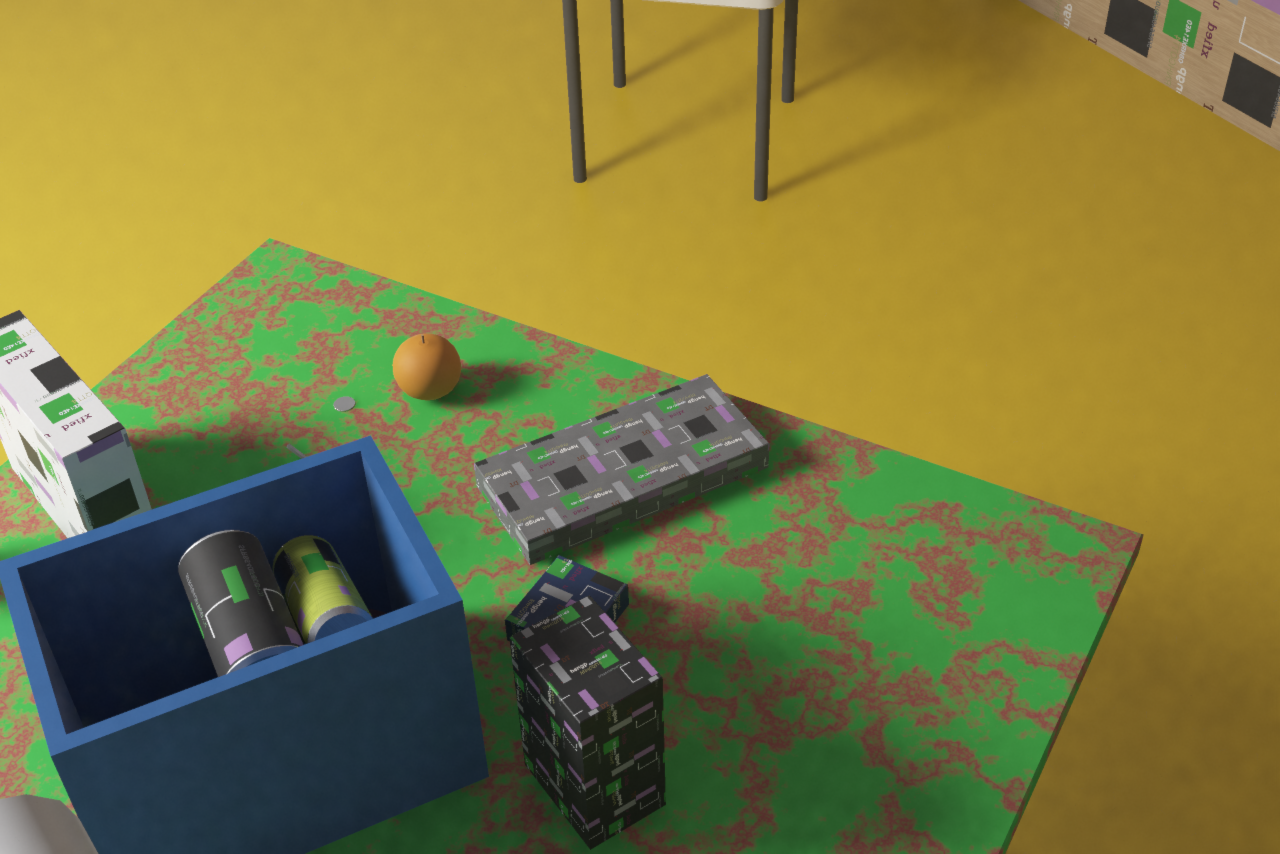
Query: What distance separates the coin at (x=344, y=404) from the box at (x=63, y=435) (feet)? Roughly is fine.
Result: 1 ft.
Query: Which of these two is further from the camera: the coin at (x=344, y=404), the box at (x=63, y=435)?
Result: The coin.
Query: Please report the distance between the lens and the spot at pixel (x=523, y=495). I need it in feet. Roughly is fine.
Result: 5 ft.
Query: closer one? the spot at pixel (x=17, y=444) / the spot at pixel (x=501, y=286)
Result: The spot at pixel (x=17, y=444).
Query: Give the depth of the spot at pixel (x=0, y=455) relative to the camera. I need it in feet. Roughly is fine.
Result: 9 ft.
